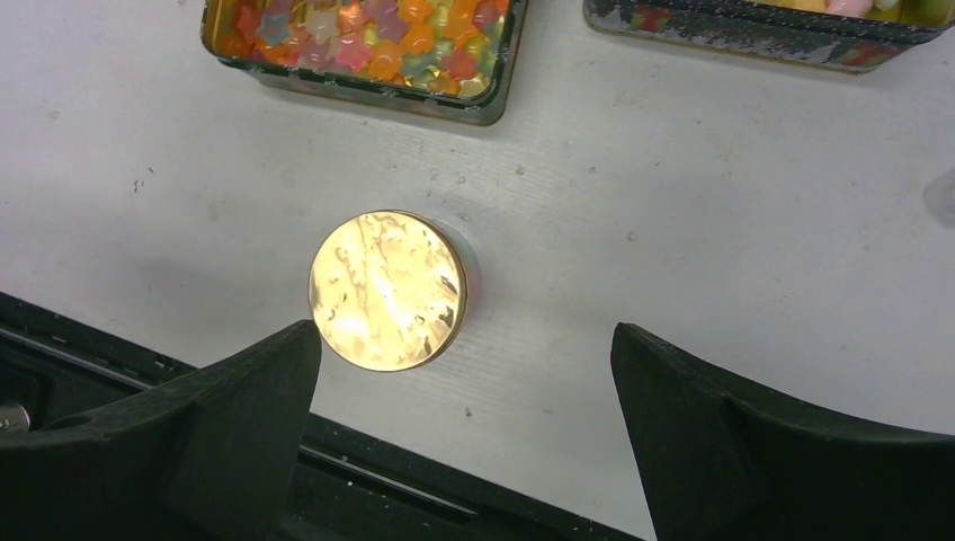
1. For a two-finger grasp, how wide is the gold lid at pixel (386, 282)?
82 millimeters or so.
